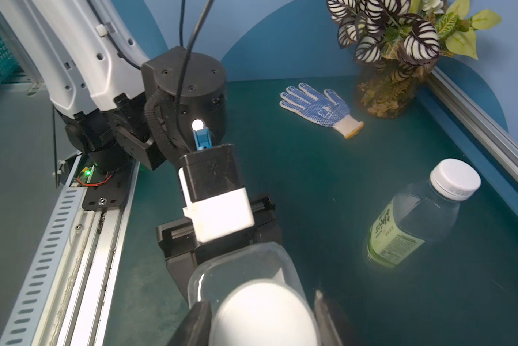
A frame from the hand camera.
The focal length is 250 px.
Compare the depth of the potted plant and the blue-dotted work glove; which is closer to the camera?
the potted plant
Give the true size of the slim bottle at pixel (416, 221) along its longest axis.
~173mm
Who is nearer to the camera, the white cap at pixel (455, 179) or the slim bottle at pixel (416, 221)?
the white cap
